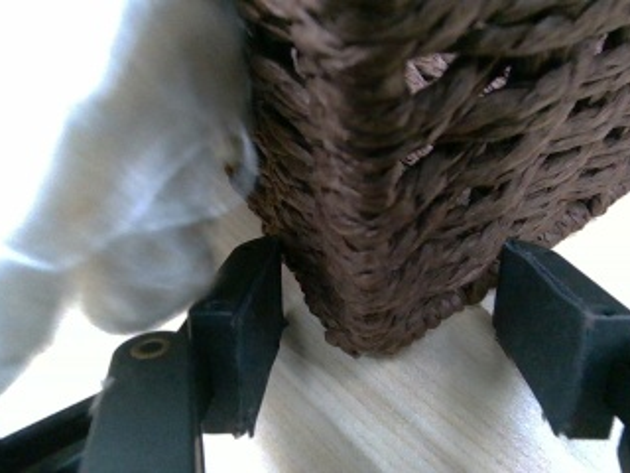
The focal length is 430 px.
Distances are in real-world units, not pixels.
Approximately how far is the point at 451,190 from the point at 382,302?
2.1cm

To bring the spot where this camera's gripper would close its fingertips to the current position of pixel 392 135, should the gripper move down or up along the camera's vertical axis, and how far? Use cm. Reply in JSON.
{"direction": "up", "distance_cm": 1.7}

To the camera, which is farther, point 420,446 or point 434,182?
point 420,446

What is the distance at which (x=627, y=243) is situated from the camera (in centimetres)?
11.4

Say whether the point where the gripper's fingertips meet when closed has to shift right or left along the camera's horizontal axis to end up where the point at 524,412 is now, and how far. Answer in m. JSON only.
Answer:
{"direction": "right", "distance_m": 0.031}

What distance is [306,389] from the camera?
10.1cm

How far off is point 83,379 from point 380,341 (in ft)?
0.23

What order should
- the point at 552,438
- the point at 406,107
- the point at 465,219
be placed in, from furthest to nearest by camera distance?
1. the point at 552,438
2. the point at 465,219
3. the point at 406,107

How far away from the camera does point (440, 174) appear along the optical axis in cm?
5.4

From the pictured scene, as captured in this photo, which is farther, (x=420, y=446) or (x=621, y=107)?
(x=420, y=446)

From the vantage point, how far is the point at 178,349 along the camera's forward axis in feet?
0.20

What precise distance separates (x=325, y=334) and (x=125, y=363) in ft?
0.16

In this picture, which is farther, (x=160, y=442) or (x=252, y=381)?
(x=252, y=381)

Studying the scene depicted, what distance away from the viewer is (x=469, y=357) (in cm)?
10.2

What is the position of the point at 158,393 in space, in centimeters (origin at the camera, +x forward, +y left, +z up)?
(5.4, 1.9, -1.9)

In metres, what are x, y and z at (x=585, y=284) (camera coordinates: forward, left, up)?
(0.068, -0.045, -0.008)

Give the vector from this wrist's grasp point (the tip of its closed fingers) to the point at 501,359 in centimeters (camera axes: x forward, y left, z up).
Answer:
(-1.1, -2.8, -2.4)

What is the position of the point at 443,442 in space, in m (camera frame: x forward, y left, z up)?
(0.093, -0.029, -0.046)

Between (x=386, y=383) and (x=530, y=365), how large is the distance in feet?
0.12

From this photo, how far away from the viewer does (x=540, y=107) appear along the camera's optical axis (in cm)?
5.2

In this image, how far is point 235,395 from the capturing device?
0.07m

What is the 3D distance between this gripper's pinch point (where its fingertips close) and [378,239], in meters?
0.06

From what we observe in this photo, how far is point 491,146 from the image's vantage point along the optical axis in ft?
0.19

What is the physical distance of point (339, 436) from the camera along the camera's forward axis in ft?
0.31

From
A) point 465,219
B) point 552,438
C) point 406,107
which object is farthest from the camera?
point 552,438

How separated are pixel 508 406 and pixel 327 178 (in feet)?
0.25
